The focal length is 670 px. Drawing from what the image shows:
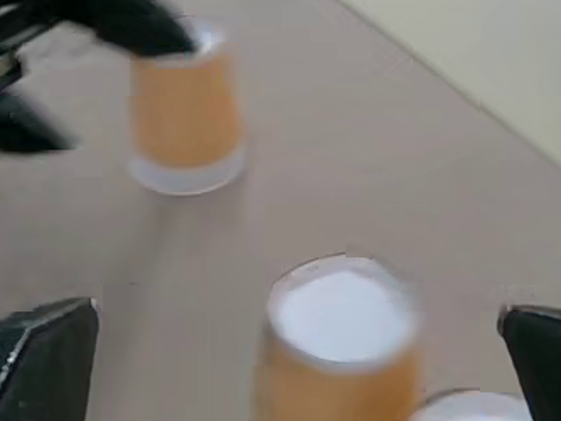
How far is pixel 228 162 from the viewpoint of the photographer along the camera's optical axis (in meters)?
0.416

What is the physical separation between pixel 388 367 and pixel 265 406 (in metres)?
0.054

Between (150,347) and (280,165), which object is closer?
(150,347)

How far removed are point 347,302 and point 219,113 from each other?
0.202 metres

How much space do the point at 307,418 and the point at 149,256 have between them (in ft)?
0.543

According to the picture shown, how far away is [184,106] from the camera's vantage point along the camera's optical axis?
1.252ft

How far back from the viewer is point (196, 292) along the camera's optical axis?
1.120 ft

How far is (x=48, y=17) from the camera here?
0.277 meters

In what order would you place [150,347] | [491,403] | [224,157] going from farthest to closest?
[224,157], [150,347], [491,403]

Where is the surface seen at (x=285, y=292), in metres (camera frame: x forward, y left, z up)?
(0.229, -0.002, -0.028)

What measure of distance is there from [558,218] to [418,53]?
216mm

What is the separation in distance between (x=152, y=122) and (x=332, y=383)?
0.223 m

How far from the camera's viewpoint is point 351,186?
0.418 metres

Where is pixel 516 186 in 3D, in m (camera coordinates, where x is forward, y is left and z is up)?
(0.420, -0.145, 0.014)

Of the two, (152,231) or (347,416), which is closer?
(347,416)

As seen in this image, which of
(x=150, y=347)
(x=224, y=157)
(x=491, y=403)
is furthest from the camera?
(x=224, y=157)

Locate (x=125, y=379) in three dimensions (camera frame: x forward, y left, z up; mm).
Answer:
(295, 70, -77)

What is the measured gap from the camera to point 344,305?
0.225m

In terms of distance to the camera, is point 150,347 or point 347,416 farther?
point 150,347

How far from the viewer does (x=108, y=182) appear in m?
0.413

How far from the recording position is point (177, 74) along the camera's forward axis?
36.7 cm

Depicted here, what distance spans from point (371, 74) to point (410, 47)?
5.8cm

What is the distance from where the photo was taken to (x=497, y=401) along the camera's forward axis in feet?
0.622
